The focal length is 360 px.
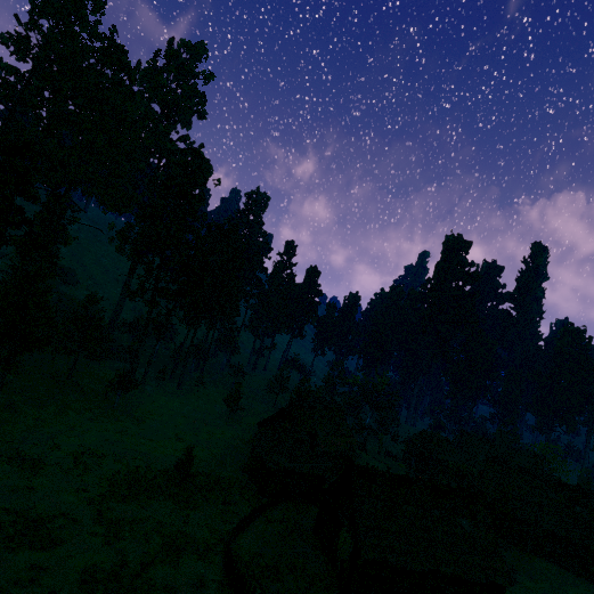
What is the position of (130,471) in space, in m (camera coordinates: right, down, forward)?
(-14.61, 15.42, 30.65)

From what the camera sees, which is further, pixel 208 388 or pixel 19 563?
pixel 208 388

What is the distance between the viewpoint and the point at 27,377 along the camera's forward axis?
40195 millimetres

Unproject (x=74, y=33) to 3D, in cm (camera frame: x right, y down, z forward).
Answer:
(-3173, -3720, 5195)

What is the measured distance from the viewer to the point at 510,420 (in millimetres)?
76742

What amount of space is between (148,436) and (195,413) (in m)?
14.6

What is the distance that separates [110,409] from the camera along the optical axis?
140 ft

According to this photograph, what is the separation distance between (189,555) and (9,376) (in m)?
31.5

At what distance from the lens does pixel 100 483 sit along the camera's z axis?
89.7ft

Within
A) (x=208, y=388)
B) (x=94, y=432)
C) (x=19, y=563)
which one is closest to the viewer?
(x=19, y=563)

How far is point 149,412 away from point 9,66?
2118 inches

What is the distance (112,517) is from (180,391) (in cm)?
3851

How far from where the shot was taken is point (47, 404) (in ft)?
122

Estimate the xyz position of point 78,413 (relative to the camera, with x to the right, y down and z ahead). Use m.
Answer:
(-24.22, 13.03, 38.64)

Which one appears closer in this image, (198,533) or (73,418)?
(198,533)

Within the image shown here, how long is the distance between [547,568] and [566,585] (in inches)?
104

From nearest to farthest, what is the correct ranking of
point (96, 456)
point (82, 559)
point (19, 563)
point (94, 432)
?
point (19, 563)
point (82, 559)
point (96, 456)
point (94, 432)

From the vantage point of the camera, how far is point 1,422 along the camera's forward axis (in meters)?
31.3

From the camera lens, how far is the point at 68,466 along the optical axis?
28210 millimetres

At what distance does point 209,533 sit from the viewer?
2495 cm

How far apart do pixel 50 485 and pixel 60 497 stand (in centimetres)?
178

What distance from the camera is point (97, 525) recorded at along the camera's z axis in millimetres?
22470
